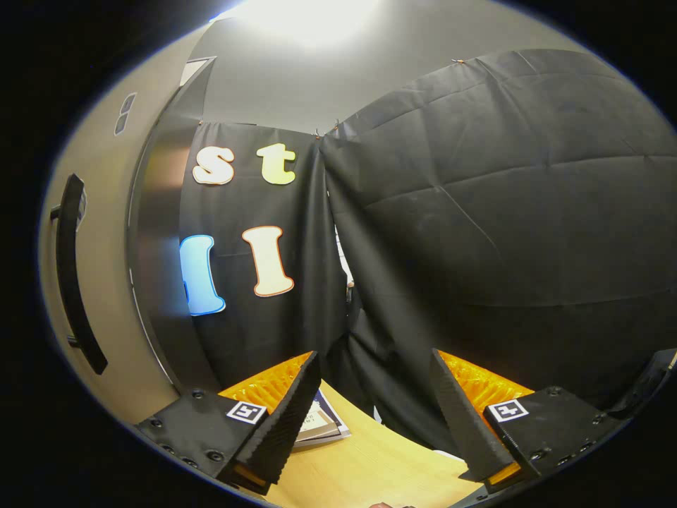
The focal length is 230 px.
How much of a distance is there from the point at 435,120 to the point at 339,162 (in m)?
0.53

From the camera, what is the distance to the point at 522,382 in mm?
354

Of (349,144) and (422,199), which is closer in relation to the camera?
(422,199)

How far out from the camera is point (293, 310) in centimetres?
89.8

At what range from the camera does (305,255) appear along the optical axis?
993 mm

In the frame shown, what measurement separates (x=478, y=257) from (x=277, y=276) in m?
0.73

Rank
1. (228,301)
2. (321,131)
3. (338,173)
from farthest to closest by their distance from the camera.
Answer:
(321,131), (338,173), (228,301)

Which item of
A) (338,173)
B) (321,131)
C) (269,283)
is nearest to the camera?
(269,283)

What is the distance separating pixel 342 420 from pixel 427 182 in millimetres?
869

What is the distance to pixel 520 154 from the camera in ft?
1.19

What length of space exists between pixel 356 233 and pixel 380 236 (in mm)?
144

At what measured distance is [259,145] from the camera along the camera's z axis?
0.96 meters

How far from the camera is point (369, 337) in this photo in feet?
2.90

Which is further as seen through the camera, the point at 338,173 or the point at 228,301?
the point at 338,173

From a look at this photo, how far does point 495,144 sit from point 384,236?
502 millimetres

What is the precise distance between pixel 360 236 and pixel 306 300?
387mm

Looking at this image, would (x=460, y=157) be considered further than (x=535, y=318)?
Yes

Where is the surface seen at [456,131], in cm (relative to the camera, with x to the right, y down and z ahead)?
(32.9, -41.9, 50.1)

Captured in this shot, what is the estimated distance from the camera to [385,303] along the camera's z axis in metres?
0.78

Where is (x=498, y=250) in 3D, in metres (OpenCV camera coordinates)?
(0.388, -0.011, 0.444)

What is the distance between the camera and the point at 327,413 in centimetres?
48.8

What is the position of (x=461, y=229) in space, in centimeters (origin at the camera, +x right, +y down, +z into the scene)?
(32.5, -7.6, 52.7)

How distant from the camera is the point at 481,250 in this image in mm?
485
